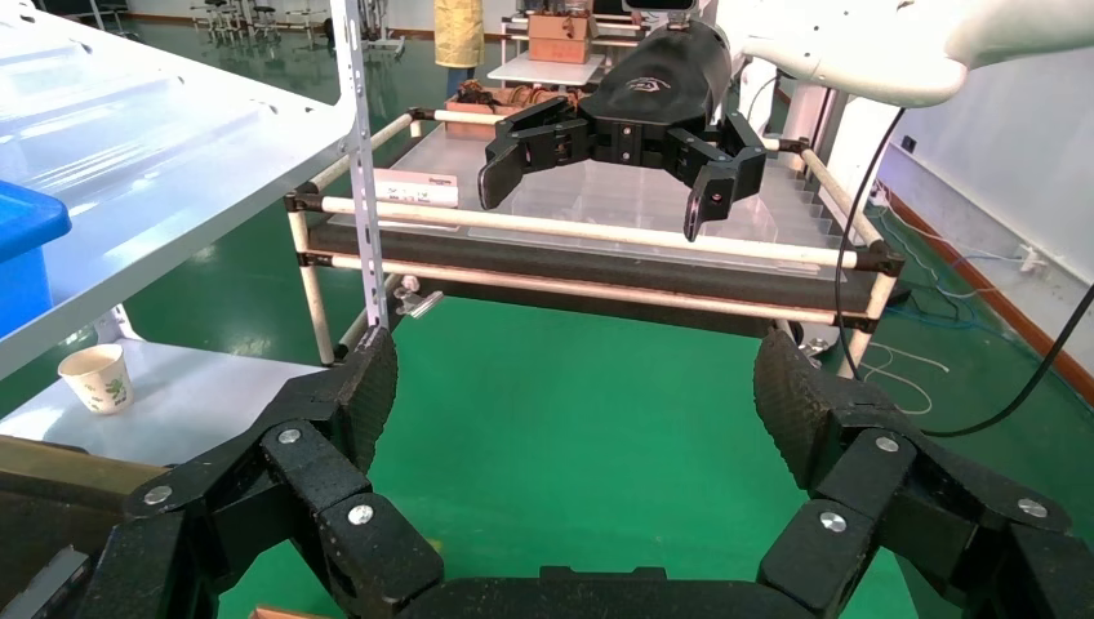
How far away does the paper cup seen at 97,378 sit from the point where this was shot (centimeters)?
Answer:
76.3 cm
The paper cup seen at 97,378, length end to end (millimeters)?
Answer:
95 mm
